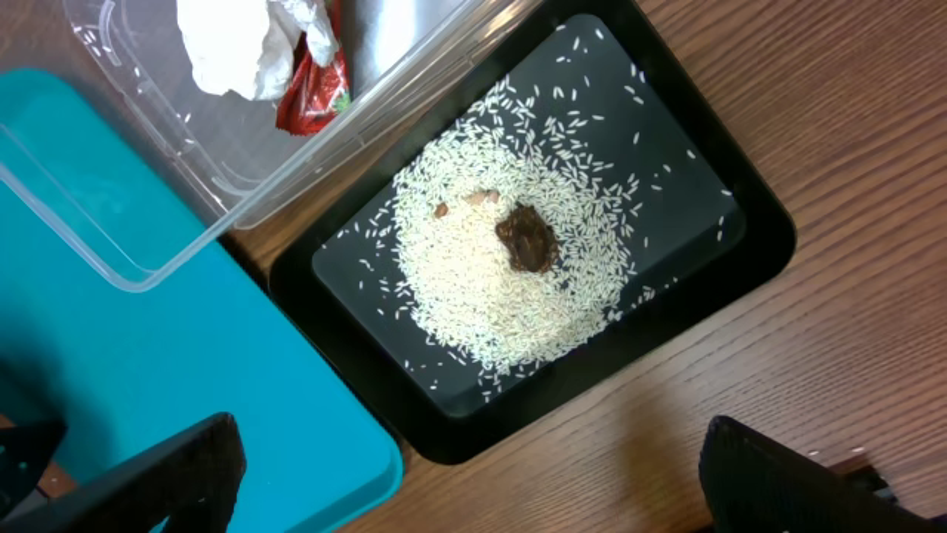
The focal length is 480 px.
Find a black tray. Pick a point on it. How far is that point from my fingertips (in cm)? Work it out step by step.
Where the fingertips would meet: pixel (468, 441), depth ≈ 9.5 cm
Black tray: pixel (705, 271), depth ≈ 29.7 cm
Forward = object depth - fingertip depth = 29.7 - 9.5 = 20.2 cm
Right of the fingertips ≈ 14.7 cm
Down from the fingertips ≈ -3.1 cm
Distance = √(forward² + right² + down²) = √(20.2² + 14.7² + (-3.1)²) = 25.2 cm
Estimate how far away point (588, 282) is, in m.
0.32
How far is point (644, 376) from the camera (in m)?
0.33
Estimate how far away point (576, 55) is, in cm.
27.2
